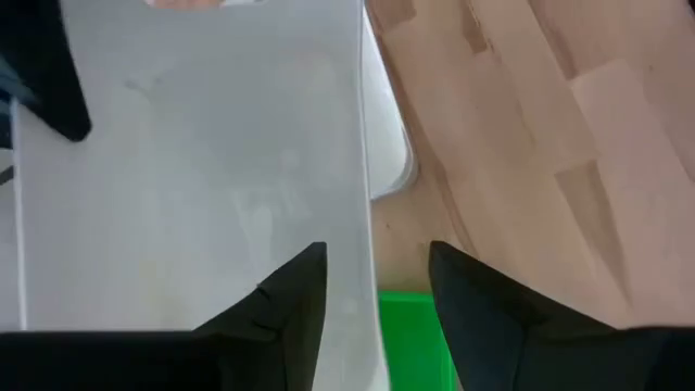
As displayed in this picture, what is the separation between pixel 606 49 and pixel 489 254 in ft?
0.63

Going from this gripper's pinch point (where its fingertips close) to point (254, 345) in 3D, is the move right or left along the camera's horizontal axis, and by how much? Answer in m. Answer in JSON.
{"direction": "left", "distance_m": 0.022}

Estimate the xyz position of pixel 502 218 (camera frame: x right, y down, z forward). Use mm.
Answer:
(132, 18, 305)

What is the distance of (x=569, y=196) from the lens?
0.944 ft

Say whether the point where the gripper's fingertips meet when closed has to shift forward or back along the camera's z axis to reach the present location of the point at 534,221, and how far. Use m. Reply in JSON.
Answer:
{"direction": "forward", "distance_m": 0.187}

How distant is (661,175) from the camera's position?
0.875 ft

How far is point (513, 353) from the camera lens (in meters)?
0.06

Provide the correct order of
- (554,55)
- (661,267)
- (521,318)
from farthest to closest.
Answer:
1. (554,55)
2. (661,267)
3. (521,318)

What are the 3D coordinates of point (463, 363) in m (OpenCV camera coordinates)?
(0.027, 0.039, 0.083)

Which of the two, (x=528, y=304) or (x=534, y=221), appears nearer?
(x=528, y=304)

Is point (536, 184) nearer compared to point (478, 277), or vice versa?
point (478, 277)

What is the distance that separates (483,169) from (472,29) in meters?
0.13

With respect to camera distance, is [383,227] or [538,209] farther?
[383,227]

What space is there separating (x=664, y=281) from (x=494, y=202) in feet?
0.44

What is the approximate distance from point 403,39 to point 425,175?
0.13 metres

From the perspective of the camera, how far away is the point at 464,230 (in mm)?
316

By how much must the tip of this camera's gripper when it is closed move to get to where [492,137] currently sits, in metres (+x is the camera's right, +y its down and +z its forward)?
(0.115, -0.073, 0.200)

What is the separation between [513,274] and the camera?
0.30 metres

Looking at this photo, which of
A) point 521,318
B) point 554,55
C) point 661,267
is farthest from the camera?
point 554,55

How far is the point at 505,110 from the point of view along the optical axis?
12.06 inches

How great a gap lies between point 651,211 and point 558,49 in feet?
0.49

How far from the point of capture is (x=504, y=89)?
30.7cm

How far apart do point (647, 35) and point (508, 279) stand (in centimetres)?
31.2

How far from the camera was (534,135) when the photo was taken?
298 millimetres

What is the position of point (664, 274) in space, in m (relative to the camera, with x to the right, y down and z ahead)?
(0.239, 0.058, 0.265)

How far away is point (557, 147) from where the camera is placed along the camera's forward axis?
0.29 m

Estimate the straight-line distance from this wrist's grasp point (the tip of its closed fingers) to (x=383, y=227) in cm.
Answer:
23.4
